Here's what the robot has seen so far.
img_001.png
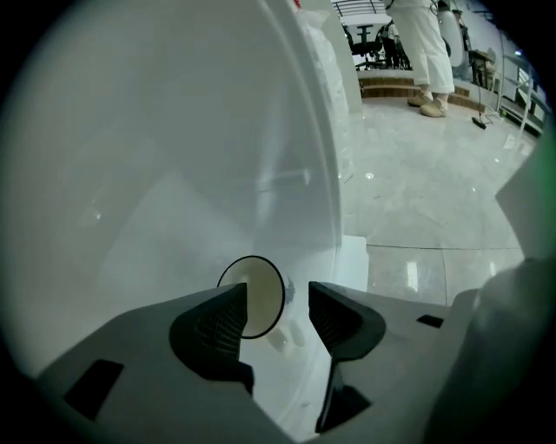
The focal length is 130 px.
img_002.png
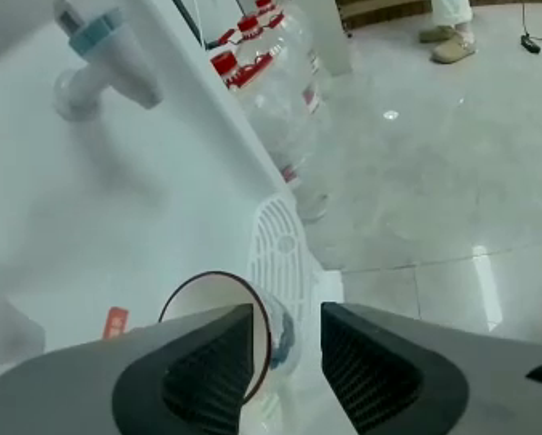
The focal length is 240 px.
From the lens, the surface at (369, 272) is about 0.645 m away.
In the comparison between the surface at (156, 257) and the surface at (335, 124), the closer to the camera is the surface at (156, 257).
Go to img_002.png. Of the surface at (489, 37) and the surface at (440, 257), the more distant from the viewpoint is the surface at (489, 37).
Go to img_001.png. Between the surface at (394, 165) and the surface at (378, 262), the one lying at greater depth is the surface at (394, 165).
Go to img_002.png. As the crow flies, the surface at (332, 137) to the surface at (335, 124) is 0.083 m.
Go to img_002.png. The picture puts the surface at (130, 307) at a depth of 0.142 m.
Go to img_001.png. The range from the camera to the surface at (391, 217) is 0.262 m.
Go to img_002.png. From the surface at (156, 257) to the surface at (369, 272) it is 0.608 m.
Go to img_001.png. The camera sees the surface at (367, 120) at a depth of 0.604 m.
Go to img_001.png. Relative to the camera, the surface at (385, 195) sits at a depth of 0.301 m.
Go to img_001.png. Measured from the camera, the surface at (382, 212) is 0.280 m away.
